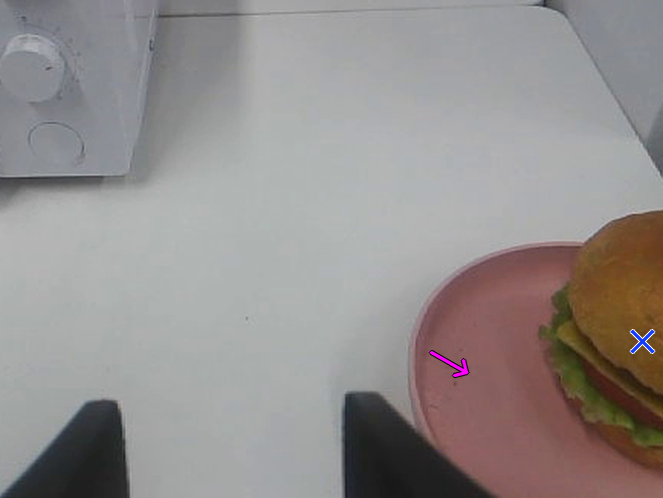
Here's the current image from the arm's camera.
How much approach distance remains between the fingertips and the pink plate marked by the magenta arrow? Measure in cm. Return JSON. {"answer_cm": 26.3}
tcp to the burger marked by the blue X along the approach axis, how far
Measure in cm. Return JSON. {"answer_cm": 19.4}
